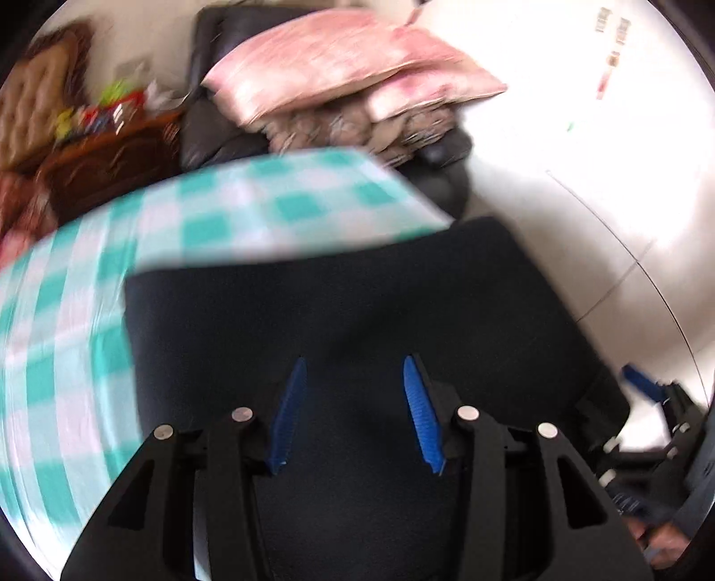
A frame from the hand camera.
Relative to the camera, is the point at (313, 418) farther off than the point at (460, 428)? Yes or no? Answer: Yes.
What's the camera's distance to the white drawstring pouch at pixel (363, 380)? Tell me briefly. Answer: I don't see the white drawstring pouch anywhere in the frame.
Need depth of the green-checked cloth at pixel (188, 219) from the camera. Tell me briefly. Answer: The camera is separated from the green-checked cloth at pixel (188, 219) by 10.5 in.
